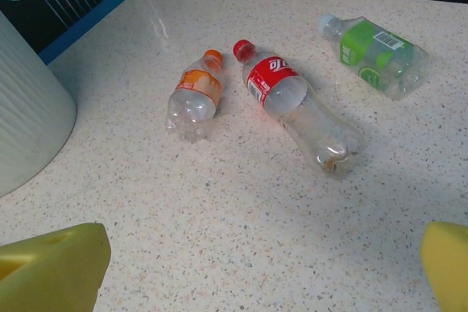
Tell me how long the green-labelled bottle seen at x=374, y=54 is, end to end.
About 157 millimetres.

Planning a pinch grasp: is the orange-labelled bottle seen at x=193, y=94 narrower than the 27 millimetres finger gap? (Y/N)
N

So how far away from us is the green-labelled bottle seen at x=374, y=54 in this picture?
Approximately 373 millimetres.

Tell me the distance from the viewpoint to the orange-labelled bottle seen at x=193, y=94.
About 389 millimetres from the camera.

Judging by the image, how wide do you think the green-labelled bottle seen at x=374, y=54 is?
I'd estimate 64 millimetres.

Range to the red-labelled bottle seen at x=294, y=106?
369 millimetres, roughly.

